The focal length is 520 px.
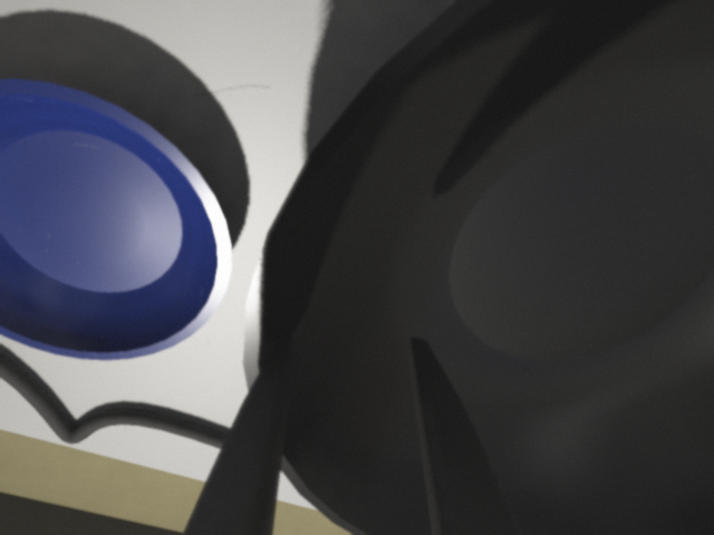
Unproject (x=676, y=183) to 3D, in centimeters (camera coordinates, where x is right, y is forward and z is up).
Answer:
(8.5, 13.7, 2.2)

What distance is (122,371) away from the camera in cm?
17.2

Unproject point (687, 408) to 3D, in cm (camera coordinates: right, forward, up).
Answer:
(10.8, 16.9, -4.6)

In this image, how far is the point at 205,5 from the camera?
112 mm

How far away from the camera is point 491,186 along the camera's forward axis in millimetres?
135

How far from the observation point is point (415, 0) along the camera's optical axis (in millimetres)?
113

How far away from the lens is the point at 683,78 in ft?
0.39

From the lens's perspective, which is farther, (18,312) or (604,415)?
(604,415)

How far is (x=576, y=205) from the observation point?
0.14m

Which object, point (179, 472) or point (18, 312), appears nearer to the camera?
point (18, 312)

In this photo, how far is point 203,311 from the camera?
13.8 cm

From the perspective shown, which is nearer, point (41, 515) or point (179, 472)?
point (179, 472)

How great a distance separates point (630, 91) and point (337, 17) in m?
0.07

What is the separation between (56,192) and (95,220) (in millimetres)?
11

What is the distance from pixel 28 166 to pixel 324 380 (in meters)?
0.09

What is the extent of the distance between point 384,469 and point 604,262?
89 millimetres

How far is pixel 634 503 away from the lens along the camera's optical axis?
0.17m
